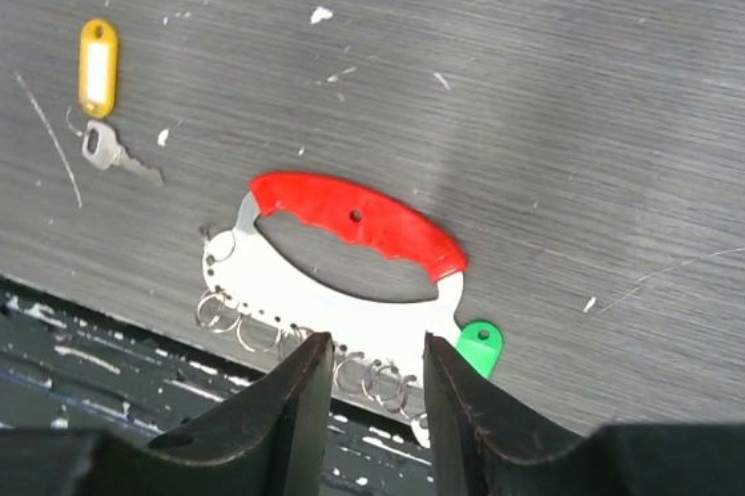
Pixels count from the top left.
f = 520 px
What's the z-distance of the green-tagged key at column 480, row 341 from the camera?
0.261 m.
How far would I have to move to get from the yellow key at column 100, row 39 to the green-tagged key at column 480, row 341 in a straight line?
0.250 m.
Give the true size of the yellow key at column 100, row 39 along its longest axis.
0.049 m.
